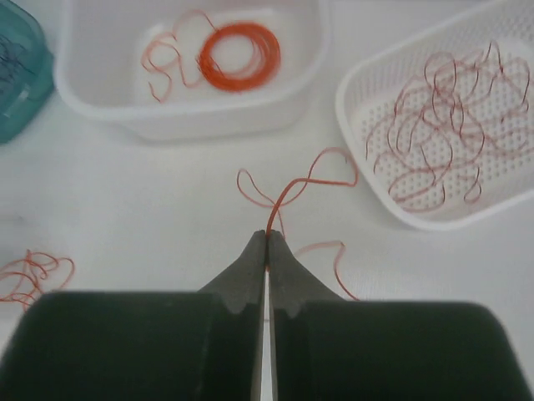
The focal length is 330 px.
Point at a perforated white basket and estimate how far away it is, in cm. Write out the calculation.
Location: (442, 175)
Endpoints: (421, 32), (503, 208)
Apparent size = √((503 − 421)² + (208 − 32)²) = 194 px
Actual size ≈ 24.6 cm
Depth = focal length × actual size ÷ apparent size = 330 × 24.6 ÷ 194 = 41.8 cm
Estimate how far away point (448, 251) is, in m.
0.44
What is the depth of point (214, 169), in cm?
50.5
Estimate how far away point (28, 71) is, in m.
0.49
